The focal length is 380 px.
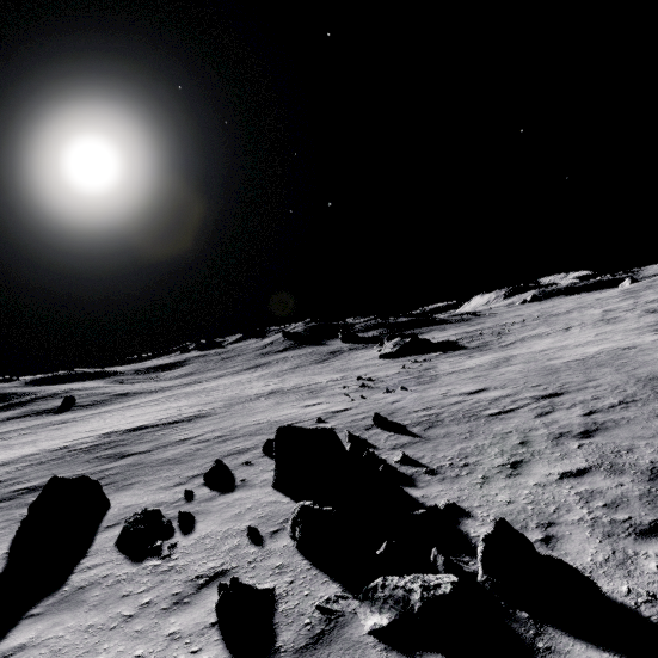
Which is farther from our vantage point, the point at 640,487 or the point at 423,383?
the point at 423,383

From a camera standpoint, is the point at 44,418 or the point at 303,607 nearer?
the point at 303,607

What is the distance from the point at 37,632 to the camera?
470 centimetres

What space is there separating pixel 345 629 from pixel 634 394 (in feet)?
35.9

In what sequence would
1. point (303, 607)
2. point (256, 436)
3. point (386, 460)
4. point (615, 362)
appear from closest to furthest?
point (303, 607)
point (386, 460)
point (256, 436)
point (615, 362)

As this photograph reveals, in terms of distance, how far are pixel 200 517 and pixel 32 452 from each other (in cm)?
1850

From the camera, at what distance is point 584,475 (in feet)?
21.1

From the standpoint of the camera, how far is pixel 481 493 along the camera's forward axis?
255 inches

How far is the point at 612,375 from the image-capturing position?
13387 mm

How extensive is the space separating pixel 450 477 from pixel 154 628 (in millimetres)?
5429

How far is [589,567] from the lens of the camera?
13.6 feet

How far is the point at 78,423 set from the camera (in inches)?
1166

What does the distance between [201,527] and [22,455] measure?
18740 millimetres

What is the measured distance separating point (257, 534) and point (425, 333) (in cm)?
6233

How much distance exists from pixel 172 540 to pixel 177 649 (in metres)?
3.05

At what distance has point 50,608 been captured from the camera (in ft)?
17.1

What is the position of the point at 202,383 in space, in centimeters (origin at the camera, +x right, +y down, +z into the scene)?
(-1734, 778, 5235)

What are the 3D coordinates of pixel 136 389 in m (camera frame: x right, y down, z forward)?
(-29.00, 9.46, 57.71)

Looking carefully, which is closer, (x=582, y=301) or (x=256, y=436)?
(x=256, y=436)

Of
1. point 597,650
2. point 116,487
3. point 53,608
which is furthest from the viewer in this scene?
point 116,487

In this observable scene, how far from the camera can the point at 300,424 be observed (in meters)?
15.1

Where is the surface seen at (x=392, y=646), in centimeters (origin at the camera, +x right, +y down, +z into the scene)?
(60, 304, 353)

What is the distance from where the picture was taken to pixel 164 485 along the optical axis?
407 inches
